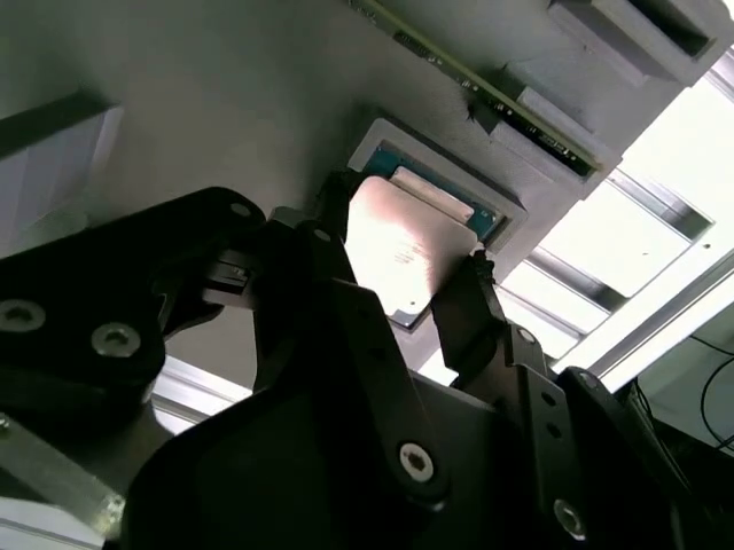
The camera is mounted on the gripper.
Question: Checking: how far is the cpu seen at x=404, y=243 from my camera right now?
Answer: 5.7in.

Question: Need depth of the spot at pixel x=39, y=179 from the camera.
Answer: 4.6in.

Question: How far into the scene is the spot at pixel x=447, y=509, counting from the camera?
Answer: 2.5in.

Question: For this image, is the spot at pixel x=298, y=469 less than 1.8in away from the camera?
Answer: No.

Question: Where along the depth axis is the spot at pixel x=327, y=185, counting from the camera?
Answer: 5.6in.

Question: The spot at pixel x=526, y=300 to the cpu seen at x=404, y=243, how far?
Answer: 2.8in.

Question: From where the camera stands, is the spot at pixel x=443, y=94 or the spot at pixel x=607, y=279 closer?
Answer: The spot at pixel x=443, y=94.

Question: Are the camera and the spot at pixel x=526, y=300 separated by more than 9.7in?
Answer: No.

